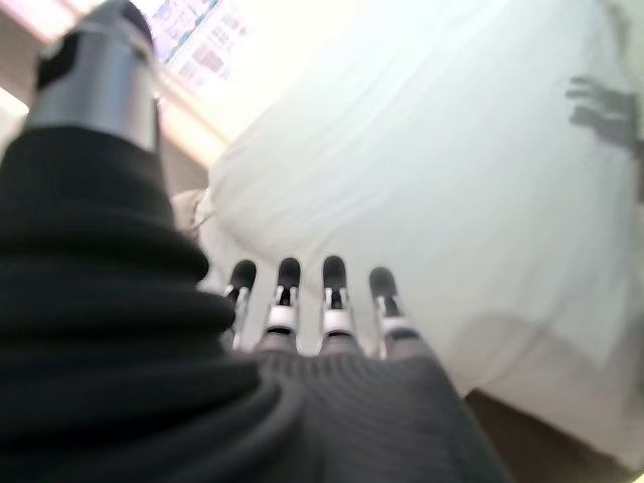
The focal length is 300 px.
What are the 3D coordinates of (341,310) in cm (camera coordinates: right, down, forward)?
(2.0, 2.9, 13.0)

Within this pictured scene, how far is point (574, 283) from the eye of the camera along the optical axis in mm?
258

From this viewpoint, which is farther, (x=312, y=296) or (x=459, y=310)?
(x=312, y=296)

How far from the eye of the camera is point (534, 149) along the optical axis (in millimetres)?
296

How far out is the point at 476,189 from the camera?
0.313 m

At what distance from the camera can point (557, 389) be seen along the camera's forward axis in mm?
259

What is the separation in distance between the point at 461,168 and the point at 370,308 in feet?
0.607

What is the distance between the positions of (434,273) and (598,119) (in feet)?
0.710

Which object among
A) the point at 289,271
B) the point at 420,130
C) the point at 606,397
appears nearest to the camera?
the point at 289,271

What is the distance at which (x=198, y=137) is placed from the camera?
270.0 centimetres

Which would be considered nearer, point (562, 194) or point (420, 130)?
point (562, 194)

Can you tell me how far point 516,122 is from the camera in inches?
12.45

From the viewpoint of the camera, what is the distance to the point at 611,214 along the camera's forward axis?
10.53 inches

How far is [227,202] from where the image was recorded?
0.681m

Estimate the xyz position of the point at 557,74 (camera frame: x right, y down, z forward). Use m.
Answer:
(0.277, -0.179, 0.313)

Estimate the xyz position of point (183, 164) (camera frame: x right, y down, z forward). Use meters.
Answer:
(-1.041, -0.739, 2.787)

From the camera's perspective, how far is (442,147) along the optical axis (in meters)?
0.361

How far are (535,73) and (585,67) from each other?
1.72 inches

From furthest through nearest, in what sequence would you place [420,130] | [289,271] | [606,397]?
[420,130], [606,397], [289,271]

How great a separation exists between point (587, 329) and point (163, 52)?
2860mm

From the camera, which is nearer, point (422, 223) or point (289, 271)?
point (289, 271)

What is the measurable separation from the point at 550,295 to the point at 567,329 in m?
0.031

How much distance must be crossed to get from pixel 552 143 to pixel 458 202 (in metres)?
0.098
